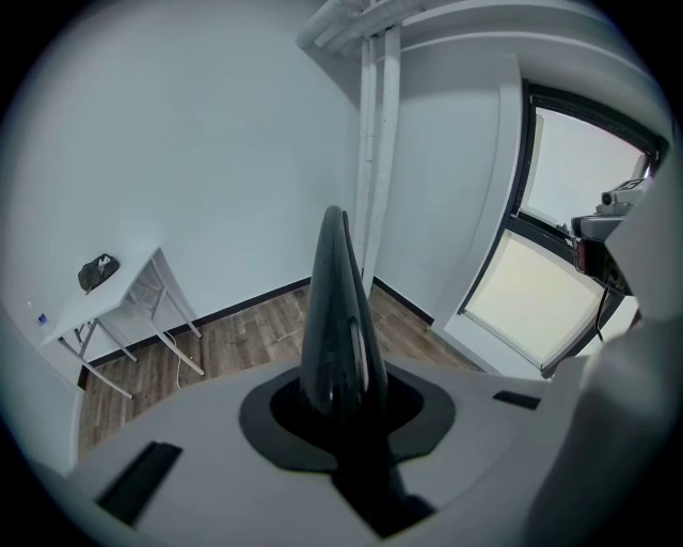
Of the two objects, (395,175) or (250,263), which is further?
(250,263)

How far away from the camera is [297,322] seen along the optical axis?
1.249 meters

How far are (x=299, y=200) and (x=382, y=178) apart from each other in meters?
0.632

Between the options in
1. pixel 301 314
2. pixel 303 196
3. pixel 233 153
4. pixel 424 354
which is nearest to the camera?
pixel 233 153

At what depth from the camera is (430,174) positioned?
2.751 feet

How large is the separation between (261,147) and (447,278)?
152.0 centimetres

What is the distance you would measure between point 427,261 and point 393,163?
753 mm

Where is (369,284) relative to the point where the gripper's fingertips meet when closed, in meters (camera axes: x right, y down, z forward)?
(0.232, 0.043, 1.290)

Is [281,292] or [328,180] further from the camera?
[281,292]

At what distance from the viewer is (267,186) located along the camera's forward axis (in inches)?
38.23

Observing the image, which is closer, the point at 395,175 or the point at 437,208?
the point at 437,208

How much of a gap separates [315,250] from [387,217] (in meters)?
0.704

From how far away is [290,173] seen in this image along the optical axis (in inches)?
39.85

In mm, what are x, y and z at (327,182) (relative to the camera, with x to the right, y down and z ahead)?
(-124, -742, 1196)

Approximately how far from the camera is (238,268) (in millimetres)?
1134

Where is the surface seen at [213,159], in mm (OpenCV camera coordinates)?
(-775, -690, 694)

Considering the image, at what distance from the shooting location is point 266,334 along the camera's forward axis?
1134 millimetres

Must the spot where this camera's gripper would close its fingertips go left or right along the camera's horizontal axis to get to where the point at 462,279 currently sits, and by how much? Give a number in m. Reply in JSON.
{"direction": "right", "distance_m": 0.766}

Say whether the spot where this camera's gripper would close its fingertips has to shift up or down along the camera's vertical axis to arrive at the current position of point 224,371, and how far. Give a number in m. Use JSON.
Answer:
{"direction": "down", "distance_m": 0.616}

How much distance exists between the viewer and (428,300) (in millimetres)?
1195

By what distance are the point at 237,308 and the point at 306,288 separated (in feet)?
2.203

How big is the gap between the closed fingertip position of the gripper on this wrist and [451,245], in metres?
1.076

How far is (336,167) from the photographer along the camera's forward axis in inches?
45.96

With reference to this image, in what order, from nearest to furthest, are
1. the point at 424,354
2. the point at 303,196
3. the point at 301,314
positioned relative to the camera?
the point at 424,354 → the point at 303,196 → the point at 301,314

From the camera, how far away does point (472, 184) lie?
0.671 metres

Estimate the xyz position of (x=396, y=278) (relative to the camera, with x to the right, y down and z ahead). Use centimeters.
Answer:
(48.2, 4.0, 139.6)

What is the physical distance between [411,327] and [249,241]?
4.692ft
